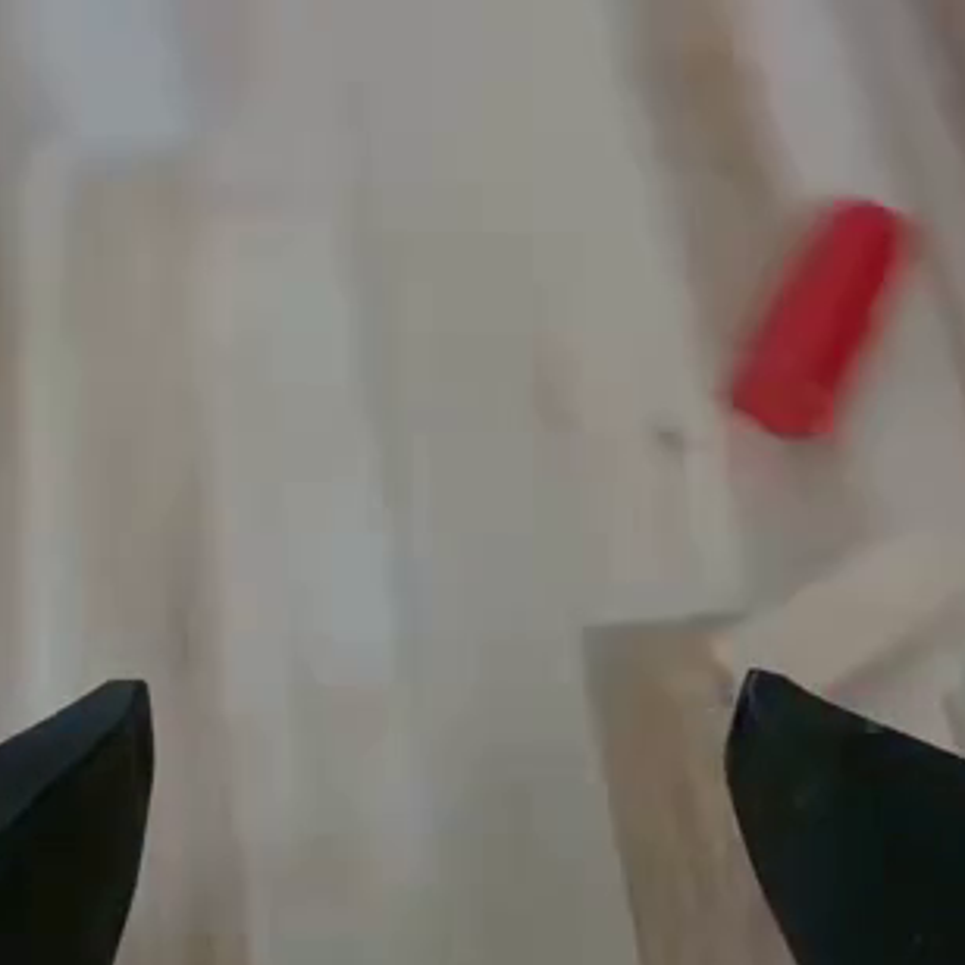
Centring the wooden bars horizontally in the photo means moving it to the left.
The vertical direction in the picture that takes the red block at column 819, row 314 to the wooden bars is down.
